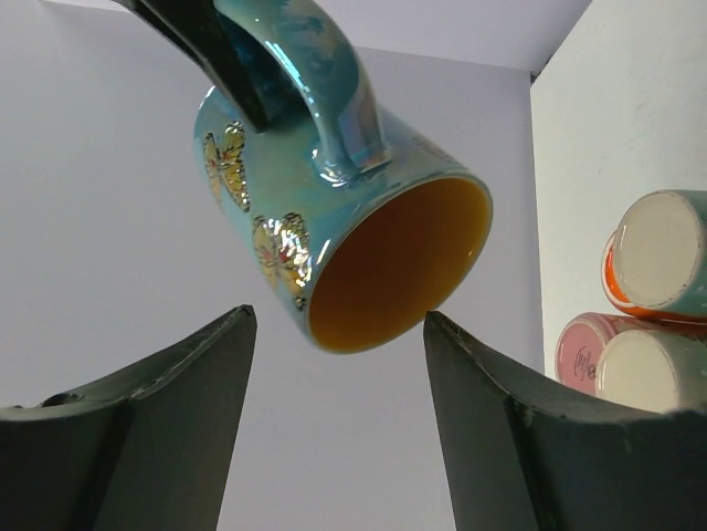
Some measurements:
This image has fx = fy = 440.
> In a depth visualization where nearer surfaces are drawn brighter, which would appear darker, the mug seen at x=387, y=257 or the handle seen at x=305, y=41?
the mug
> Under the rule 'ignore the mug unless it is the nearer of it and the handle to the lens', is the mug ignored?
yes
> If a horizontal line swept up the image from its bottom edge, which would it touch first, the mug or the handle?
the mug
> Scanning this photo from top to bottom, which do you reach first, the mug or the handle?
the handle
